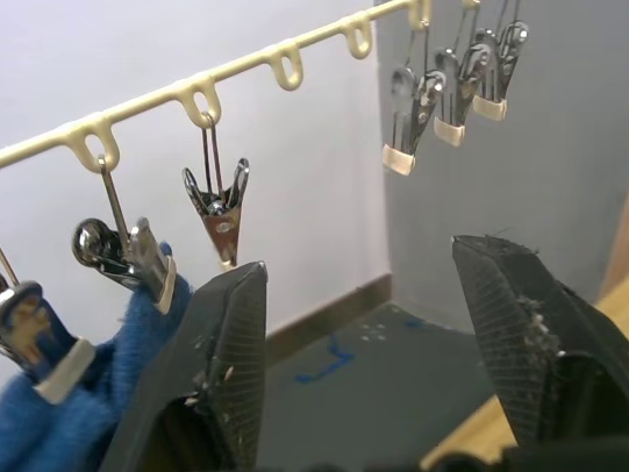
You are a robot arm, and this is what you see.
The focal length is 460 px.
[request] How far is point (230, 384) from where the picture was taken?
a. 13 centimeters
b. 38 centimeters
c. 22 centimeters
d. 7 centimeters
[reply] d
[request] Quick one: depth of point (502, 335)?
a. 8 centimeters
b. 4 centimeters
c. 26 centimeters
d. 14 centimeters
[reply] a
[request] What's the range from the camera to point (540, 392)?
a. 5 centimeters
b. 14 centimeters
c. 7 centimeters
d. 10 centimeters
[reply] c
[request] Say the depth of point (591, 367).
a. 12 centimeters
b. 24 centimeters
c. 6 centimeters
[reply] c
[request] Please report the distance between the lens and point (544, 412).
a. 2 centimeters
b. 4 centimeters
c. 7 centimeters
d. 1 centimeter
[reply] c
